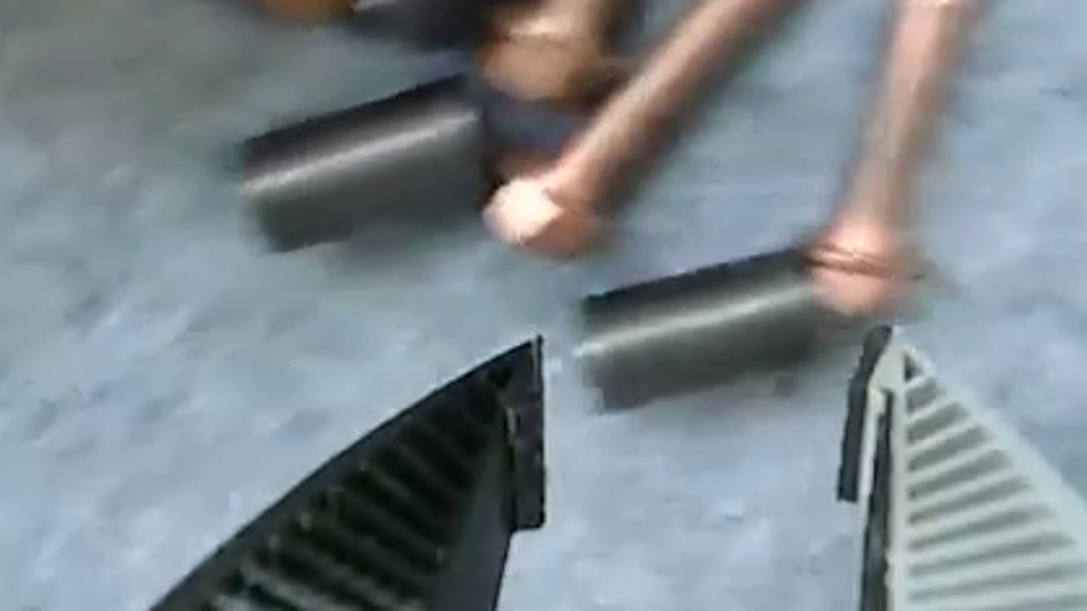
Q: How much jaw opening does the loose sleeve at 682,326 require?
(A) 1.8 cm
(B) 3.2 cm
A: A
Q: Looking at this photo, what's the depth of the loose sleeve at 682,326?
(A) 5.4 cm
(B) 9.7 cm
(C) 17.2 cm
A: C
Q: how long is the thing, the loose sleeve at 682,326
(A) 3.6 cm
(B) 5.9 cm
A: A
